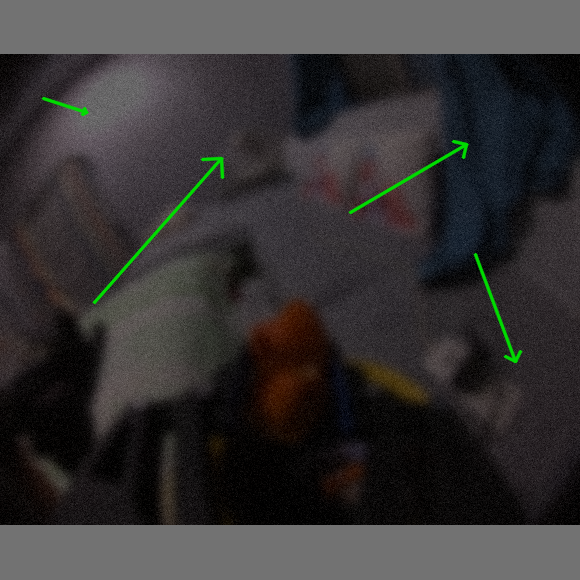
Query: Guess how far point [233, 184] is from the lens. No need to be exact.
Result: 184 centimeters
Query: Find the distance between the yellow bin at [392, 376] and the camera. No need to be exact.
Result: 22 centimeters
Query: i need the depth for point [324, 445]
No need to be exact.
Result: 31 centimeters
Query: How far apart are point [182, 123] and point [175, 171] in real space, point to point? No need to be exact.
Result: 51 centimeters
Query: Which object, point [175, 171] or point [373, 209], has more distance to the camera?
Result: Point [175, 171]
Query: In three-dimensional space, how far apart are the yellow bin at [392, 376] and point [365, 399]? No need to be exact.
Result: 18 centimeters
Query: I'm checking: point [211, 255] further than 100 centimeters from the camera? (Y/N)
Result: N
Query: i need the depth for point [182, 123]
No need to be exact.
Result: 152 centimeters
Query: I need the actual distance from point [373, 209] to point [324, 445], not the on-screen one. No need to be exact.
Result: 74 centimeters
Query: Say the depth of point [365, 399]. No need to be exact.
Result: 7 centimeters
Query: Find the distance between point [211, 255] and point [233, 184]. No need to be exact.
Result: 144 centimeters
